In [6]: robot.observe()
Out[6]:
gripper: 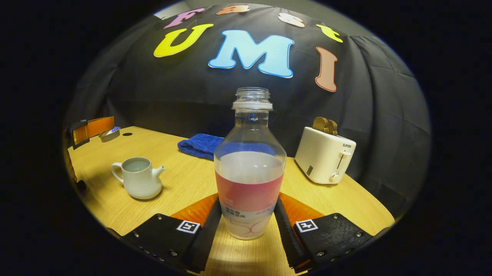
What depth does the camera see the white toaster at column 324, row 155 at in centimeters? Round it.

28 centimetres

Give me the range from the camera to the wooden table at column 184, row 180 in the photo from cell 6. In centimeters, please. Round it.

23 centimetres

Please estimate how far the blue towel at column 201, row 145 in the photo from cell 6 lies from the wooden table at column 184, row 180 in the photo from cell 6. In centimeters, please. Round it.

17 centimetres

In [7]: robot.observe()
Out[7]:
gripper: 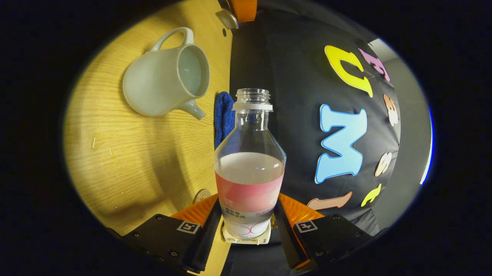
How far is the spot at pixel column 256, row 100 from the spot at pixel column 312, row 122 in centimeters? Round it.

42 centimetres

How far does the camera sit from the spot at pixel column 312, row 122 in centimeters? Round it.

42 centimetres

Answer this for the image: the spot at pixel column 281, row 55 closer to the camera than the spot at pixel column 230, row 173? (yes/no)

No

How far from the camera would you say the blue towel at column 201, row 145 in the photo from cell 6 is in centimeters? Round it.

38 centimetres

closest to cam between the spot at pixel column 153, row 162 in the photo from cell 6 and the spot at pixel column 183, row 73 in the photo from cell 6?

The spot at pixel column 153, row 162 in the photo from cell 6

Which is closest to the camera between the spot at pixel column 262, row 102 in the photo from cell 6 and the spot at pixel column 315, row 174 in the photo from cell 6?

The spot at pixel column 262, row 102 in the photo from cell 6

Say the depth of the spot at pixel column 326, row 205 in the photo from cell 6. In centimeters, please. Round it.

20 centimetres

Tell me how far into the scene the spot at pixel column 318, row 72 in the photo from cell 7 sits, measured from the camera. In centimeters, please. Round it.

36 centimetres

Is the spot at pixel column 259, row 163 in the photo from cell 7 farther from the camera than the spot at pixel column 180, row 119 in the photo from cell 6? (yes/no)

No

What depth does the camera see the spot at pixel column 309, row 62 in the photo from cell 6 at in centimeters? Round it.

42 centimetres

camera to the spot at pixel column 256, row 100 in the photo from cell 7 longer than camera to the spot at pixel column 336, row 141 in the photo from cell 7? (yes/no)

No

